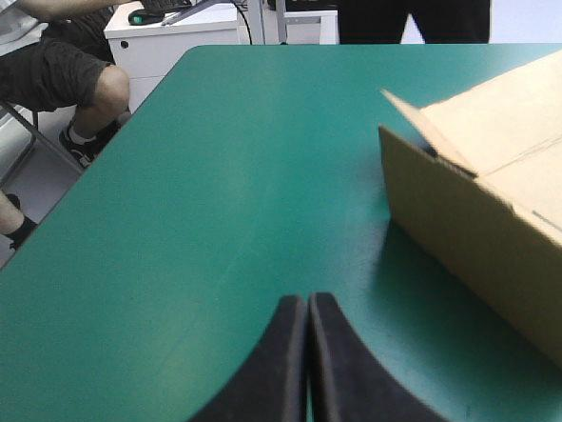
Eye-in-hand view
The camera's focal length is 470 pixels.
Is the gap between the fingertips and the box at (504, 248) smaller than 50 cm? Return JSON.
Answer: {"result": true}
